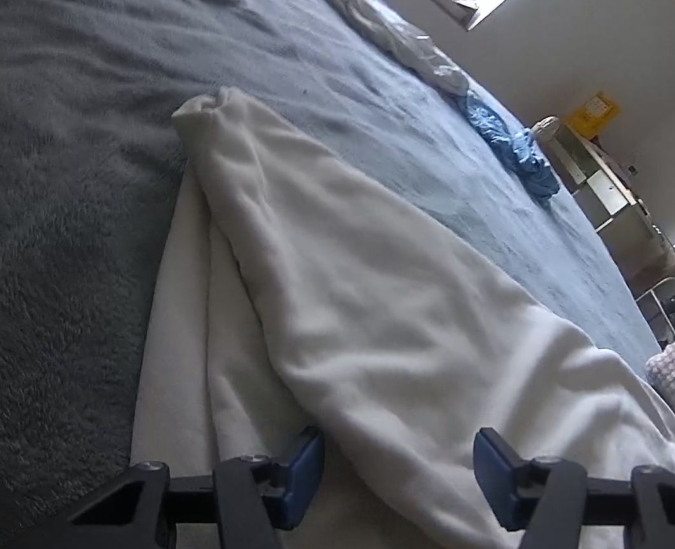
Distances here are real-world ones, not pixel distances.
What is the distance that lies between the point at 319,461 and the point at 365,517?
0.033m

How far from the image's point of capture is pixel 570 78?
2.190 m

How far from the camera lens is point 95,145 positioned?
0.190 m

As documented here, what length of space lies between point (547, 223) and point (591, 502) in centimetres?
75.2

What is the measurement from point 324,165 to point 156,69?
12.9 centimetres

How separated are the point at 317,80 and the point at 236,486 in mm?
429

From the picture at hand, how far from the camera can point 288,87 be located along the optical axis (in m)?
0.386

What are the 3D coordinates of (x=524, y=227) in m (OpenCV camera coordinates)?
(0.259, -0.070, 0.623)

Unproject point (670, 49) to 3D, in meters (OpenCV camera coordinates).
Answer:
(1.832, -1.387, 1.999)

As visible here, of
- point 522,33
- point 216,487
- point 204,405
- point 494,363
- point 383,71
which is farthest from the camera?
point 522,33

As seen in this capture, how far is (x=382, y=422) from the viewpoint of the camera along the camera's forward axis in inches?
6.12

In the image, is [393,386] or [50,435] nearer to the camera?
[50,435]

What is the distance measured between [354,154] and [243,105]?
15.6 cm

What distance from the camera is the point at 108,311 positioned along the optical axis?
148mm

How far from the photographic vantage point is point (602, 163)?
6.456 ft

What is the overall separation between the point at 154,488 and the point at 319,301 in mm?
117

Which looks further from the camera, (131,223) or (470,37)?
(470,37)

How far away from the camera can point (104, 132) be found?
0.654 ft

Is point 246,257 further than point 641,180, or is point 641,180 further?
point 641,180

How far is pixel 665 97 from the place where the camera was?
7.155 ft

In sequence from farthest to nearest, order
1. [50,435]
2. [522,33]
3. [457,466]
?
[522,33]
[457,466]
[50,435]

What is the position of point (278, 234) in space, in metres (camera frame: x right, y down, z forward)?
(-0.025, -0.017, 0.199)

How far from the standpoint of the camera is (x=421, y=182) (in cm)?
42.7
